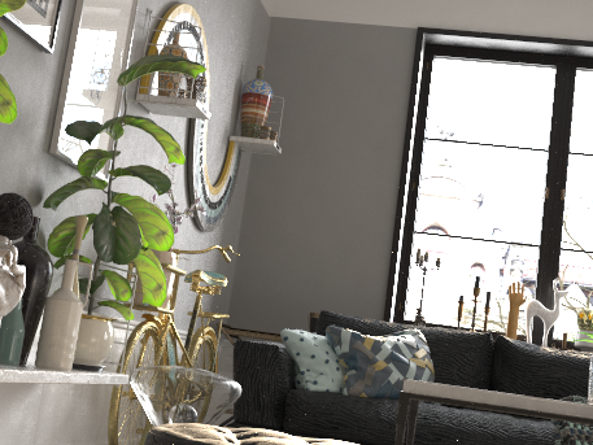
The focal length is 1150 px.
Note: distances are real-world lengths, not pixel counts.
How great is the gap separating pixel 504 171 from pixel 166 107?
33803mm

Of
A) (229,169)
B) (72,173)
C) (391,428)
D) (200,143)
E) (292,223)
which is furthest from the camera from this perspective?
(292,223)

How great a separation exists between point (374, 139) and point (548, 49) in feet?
3.94

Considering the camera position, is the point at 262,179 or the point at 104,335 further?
the point at 262,179

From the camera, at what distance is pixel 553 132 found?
7.00m

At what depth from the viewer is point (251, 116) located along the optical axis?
652 cm

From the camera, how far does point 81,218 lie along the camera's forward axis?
369 cm

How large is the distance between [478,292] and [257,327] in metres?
1.32

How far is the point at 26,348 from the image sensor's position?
351cm

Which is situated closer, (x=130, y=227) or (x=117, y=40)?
(x=130, y=227)

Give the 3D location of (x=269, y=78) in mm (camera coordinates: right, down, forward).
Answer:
(-170, -900, 7117)

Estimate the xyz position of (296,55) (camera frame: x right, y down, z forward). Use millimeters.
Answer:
(0, -1046, 7114)

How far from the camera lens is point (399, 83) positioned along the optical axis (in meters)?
6.99

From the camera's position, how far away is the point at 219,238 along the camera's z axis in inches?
258

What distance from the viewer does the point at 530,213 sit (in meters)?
37.5

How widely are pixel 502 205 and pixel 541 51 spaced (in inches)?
1222

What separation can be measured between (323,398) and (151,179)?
1640 millimetres

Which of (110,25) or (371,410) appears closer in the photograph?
(110,25)

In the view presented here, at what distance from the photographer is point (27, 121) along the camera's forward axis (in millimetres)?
3697

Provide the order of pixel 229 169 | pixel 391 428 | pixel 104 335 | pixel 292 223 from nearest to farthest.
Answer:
pixel 104 335
pixel 391 428
pixel 229 169
pixel 292 223

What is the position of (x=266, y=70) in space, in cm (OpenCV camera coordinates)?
(-19, -95, 713)

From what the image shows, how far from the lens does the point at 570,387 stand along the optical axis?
17.9ft

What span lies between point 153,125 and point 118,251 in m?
0.49
